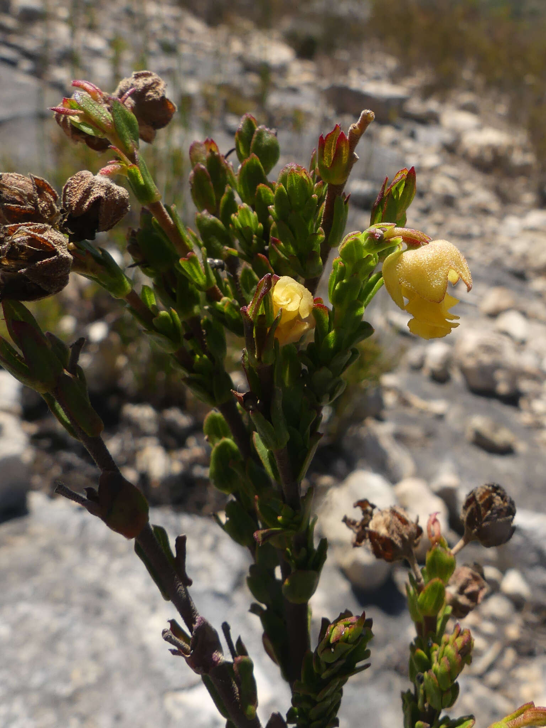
What distance is there between the yellow flower at column 427, row 285 and the cluster of buds at column 102, row 111 in centimetres? Number only. Answer: 5.7
Guess how far the cluster of buds at column 102, row 111 is from the lens. (in centimetres) Number only. Answer: 12.5
Can you tell if the yellow flower at column 427, row 285 is more than 20 centimetres away from the camera? Return a boolean. Answer: false
